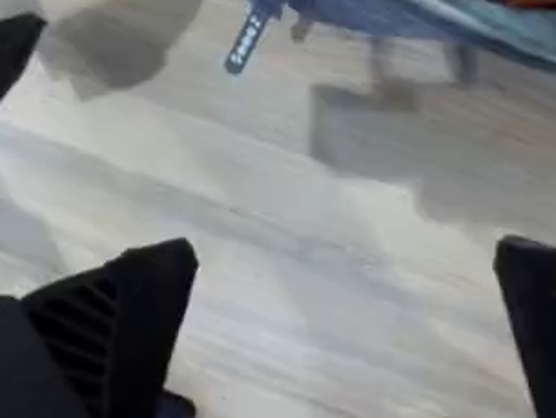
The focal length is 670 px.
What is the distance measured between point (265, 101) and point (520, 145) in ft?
0.441

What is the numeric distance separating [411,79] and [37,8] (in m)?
0.213

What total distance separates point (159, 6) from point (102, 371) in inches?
10.35

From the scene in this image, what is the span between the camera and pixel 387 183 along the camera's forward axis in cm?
35.3

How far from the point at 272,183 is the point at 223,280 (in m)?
0.075

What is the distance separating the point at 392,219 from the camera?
35.9cm

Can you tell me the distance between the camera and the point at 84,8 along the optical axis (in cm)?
37.5

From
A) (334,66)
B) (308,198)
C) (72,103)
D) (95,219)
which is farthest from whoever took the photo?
(95,219)

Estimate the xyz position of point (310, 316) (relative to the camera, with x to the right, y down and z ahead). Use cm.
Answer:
(2.0, 6.5, 40.1)

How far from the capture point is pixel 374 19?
25.9cm

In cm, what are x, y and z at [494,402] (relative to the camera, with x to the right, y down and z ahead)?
(12.7, 11.3, 38.1)

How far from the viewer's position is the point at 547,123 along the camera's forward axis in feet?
1.026

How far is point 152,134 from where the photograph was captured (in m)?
0.391

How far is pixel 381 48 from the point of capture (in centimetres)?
32.7

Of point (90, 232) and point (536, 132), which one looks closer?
point (536, 132)

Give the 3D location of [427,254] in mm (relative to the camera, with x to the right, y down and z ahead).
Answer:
(82, 25, 360)

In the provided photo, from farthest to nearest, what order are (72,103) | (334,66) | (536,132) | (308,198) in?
1. (72,103)
2. (308,198)
3. (334,66)
4. (536,132)

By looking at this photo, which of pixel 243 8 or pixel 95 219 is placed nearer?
pixel 243 8

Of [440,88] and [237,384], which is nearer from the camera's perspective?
[440,88]

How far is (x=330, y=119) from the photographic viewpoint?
13.80 inches

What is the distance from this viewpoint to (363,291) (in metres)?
0.382

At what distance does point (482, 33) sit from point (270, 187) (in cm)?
18.1

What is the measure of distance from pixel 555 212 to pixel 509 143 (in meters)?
0.043
